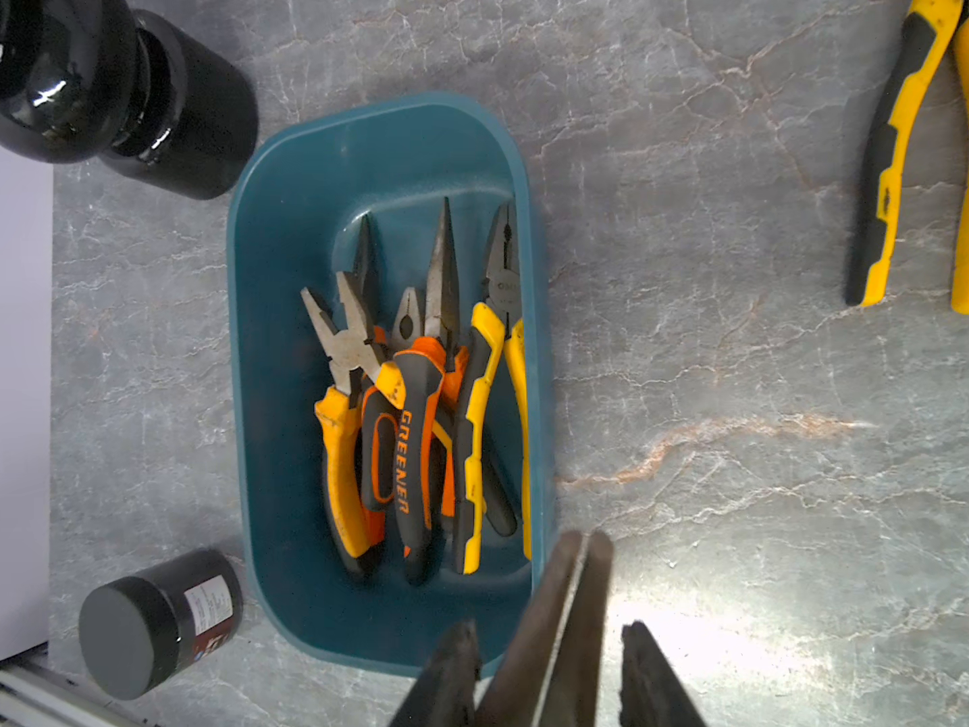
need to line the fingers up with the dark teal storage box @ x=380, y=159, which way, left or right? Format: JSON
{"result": "left"}
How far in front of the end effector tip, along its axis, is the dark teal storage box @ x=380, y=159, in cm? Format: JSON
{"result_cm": 20.3}
